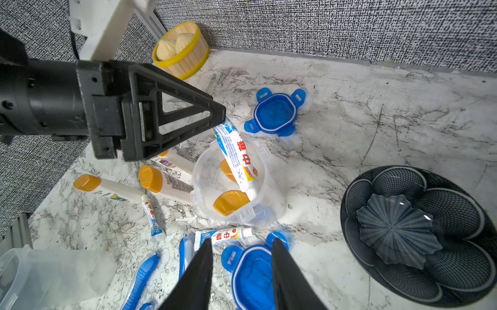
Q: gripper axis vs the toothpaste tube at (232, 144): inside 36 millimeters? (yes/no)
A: yes
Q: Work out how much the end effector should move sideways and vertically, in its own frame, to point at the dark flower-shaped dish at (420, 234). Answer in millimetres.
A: 195 millimeters to the right, then 75 millimeters down
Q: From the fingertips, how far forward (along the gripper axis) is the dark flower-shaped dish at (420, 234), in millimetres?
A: 71 millimeters
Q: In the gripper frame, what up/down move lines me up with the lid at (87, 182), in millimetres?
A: 87 millimeters down
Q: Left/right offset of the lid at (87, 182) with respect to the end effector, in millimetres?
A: 262 millimeters to the left
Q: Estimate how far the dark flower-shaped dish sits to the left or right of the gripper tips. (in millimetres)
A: 195 millimeters to the right
